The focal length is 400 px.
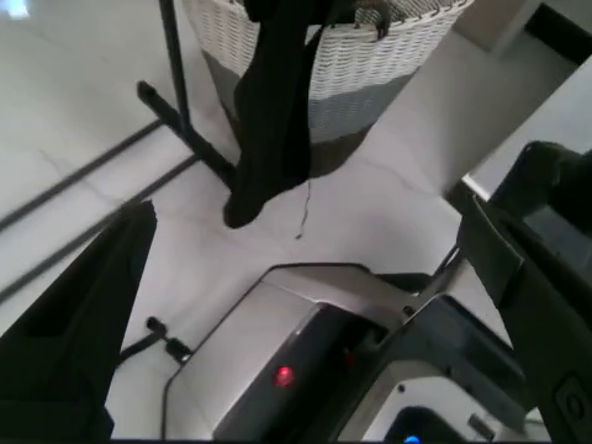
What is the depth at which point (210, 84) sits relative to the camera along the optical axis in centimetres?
109.6

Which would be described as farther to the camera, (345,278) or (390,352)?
(345,278)

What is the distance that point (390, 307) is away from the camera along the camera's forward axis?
64.4cm

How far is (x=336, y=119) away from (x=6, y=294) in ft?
2.505

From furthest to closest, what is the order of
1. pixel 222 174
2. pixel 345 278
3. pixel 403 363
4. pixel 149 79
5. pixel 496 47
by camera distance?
pixel 496 47
pixel 149 79
pixel 222 174
pixel 345 278
pixel 403 363

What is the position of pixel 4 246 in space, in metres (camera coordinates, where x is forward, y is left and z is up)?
(0.832, 0.633, -0.052)

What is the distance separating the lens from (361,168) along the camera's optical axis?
3.458 feet

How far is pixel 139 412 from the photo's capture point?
742 millimetres

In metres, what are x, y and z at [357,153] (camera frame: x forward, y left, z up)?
(1.071, -0.162, 0.182)

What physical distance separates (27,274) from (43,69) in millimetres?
580

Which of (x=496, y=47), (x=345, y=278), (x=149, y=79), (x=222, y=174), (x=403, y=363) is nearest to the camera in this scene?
(x=403, y=363)

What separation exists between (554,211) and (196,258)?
671 millimetres

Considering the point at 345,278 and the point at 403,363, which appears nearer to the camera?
the point at 403,363

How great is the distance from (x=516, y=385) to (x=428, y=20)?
55.6 centimetres

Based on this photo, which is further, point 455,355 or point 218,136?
point 218,136

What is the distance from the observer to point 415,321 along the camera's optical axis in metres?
0.411

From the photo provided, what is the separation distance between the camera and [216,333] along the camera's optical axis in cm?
58.5

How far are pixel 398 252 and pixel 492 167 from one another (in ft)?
0.909

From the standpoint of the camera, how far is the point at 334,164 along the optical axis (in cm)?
100.2

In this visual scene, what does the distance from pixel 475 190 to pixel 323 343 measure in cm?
56.8

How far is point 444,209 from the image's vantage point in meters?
1.042

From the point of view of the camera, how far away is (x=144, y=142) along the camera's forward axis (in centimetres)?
99.1

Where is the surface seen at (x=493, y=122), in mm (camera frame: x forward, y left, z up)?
(1195, -579, 291)
